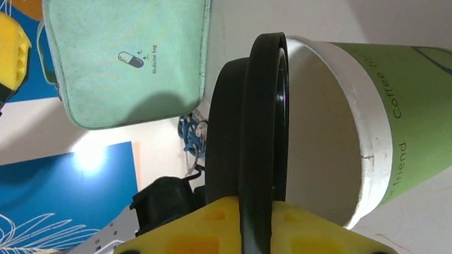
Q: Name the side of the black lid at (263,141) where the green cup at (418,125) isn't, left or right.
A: left
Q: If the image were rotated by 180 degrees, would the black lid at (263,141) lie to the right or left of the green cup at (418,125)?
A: right
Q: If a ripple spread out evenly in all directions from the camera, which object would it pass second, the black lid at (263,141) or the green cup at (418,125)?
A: the green cup
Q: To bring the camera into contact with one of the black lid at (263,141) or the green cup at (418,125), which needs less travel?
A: the black lid
